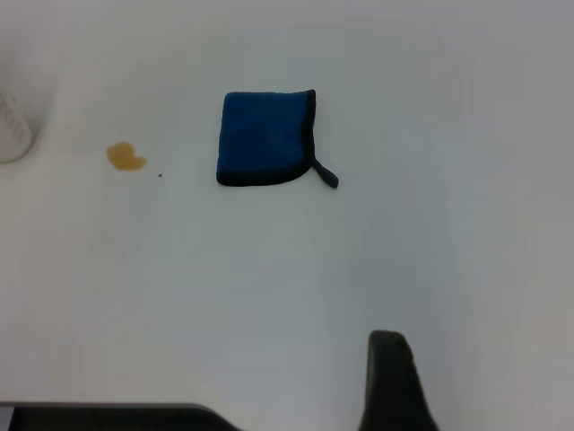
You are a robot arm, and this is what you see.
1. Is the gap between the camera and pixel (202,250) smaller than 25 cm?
no
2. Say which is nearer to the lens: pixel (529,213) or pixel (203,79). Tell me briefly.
Between pixel (529,213) and pixel (203,79), the one more in the foreground is pixel (529,213).
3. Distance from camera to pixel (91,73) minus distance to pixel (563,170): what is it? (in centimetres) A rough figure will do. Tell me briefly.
The depth of pixel (91,73) exceeds that of pixel (563,170) by 12 cm.
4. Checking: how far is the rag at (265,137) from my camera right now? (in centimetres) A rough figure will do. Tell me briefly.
The distance between the lens and the rag at (265,137) is 60 cm.
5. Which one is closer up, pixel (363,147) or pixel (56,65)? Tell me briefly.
For pixel (363,147) versus pixel (56,65), closer to the camera is pixel (363,147).
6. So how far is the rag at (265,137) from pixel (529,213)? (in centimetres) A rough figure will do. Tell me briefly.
The actual distance between the rag at (265,137) and pixel (529,213) is close to 28 cm.
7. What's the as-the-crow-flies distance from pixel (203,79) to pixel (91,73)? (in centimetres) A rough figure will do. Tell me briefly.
The distance separating pixel (203,79) and pixel (91,73) is roughly 15 cm.
